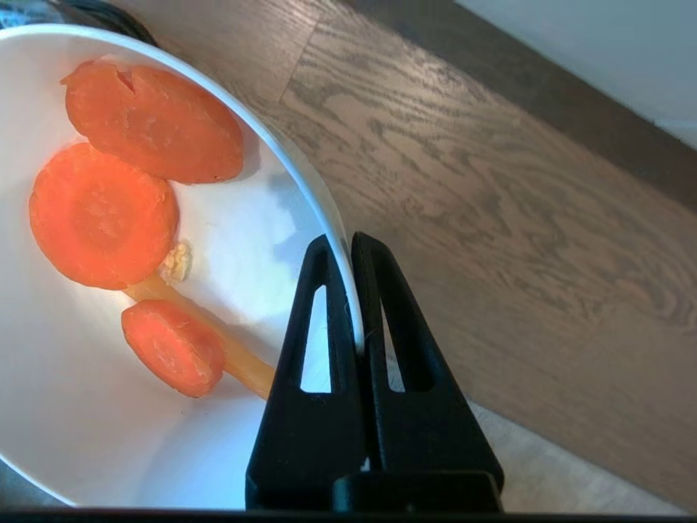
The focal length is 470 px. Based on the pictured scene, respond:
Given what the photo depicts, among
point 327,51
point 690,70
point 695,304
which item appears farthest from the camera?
point 695,304

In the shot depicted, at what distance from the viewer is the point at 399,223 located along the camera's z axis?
728mm

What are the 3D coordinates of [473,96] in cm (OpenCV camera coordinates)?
(17.4, -23.1, 67.1)

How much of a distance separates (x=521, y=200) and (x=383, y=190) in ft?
0.677

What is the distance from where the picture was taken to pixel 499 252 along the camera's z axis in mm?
745

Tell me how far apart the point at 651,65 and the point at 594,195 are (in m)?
0.334

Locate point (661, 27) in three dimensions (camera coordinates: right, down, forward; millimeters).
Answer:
(214, -161, 339)

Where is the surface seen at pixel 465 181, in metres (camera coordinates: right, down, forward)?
(0.171, -0.118, 0.709)

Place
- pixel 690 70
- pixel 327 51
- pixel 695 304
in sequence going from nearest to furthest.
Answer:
1. pixel 690 70
2. pixel 327 51
3. pixel 695 304

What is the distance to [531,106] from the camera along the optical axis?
2.218ft

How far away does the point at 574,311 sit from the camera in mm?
778

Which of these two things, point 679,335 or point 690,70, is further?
point 679,335

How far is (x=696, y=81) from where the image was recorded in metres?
0.396

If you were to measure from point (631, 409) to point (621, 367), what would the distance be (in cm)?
8.8

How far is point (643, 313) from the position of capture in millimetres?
781

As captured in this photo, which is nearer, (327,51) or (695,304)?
(327,51)

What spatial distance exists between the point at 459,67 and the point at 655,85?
0.267 meters

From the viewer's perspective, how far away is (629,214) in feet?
2.398

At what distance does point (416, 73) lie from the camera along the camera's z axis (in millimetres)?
662

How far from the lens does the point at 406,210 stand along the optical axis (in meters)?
0.722

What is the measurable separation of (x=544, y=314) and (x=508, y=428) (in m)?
0.222

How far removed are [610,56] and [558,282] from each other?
0.398m
